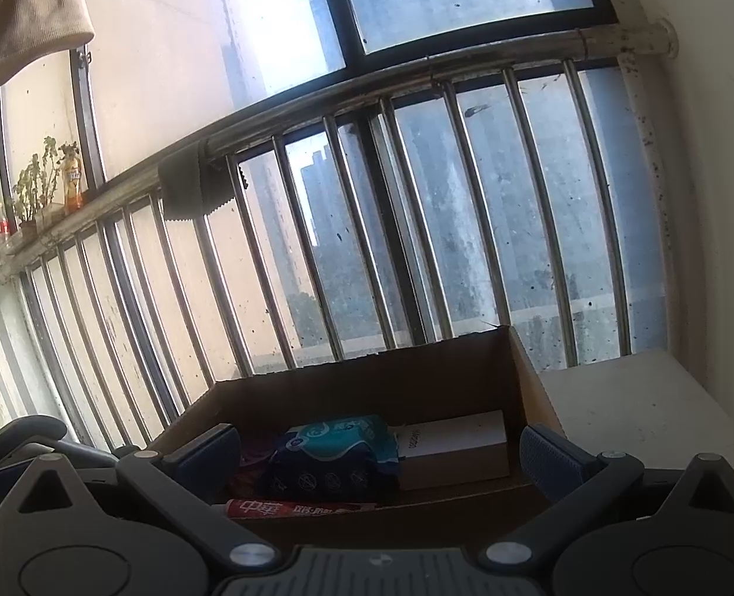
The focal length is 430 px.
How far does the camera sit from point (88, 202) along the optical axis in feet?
3.433

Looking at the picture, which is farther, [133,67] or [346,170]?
[133,67]

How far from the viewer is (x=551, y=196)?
0.721 m

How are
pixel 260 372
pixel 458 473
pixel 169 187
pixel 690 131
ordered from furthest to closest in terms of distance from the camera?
pixel 260 372 → pixel 169 187 → pixel 690 131 → pixel 458 473

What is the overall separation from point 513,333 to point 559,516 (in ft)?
0.904

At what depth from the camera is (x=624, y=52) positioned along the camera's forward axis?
1.910 feet

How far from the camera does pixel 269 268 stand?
91.4cm

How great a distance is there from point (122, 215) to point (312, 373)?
878 mm

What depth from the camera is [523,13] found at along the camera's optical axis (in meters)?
0.692

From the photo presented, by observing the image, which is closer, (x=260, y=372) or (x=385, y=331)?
(x=385, y=331)

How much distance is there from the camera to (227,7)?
864 millimetres

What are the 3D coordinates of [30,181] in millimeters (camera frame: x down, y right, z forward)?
(-391, -1098, 1084)

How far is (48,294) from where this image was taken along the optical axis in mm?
1165

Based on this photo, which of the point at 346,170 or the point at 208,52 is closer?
the point at 346,170

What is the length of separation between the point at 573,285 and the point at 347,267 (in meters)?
0.438

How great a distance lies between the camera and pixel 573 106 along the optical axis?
66.9cm

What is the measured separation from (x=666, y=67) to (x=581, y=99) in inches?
7.82

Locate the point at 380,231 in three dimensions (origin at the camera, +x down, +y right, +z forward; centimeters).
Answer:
(-13.1, 2.7, 86.4)

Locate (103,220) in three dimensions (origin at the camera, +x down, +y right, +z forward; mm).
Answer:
(-212, -702, 1005)

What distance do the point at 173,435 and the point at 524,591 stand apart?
11.76 inches

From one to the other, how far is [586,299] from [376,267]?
1.337 ft

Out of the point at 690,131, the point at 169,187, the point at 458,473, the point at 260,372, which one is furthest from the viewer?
the point at 260,372

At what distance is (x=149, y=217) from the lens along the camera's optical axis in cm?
96.4
